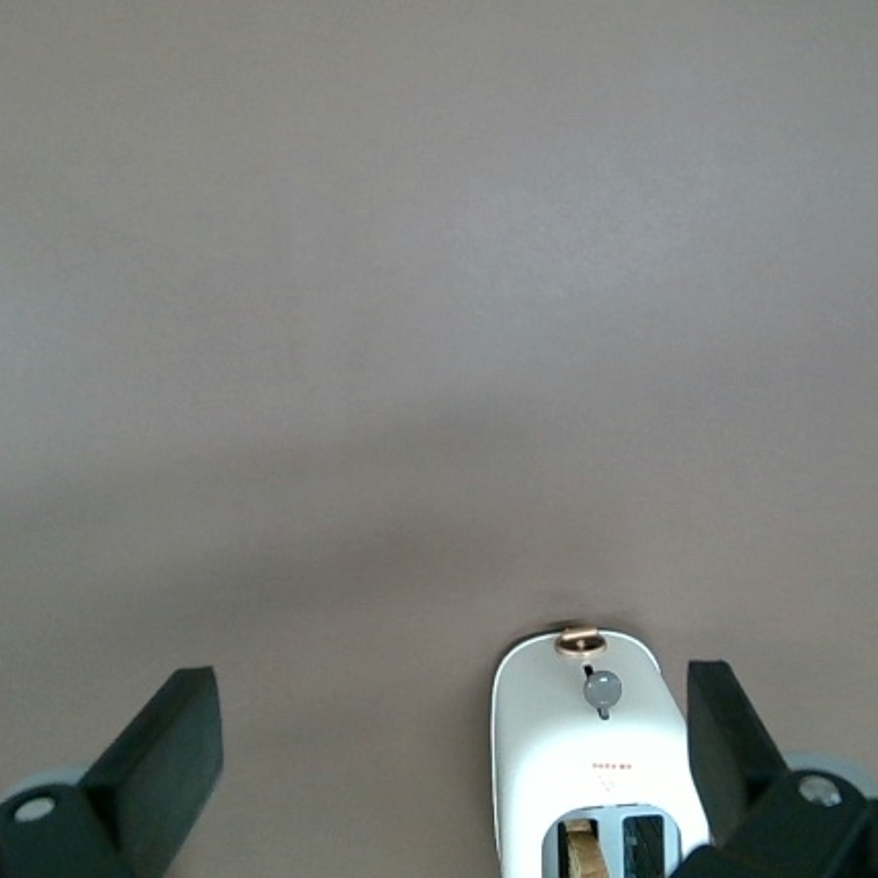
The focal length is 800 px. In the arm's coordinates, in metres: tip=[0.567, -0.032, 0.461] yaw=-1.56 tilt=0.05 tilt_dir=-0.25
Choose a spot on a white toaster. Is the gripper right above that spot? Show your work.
White toaster: at (595, 755)
Going straight down, the gripper lands at: (481, 425)
Error right in the picture: about 0.068 m
Error up in the picture: about -0.188 m
Picture right, in the arm's axes = (cos(yaw), sin(yaw)) = (cos(-1.56), sin(-1.56)) = (0.011, -1.000)
Picture up, in the arm's axes = (-sin(yaw), cos(yaw)) = (1.000, 0.011)
Move = error right * picture right + error up * picture up = 0.068 * (0.011, -1.000) + (-0.188) * (1.000, 0.011) = (-0.187, -0.070) m
New position = tip + move = (0.567, -0.032) + (-0.187, -0.070) = (0.380, -0.102) m
Distance to move = sqrt((-0.187)^2 + (-0.070)^2) = 0.200 m
Lined up (within 0.02 m)? 0.200 >= 0.02, so no
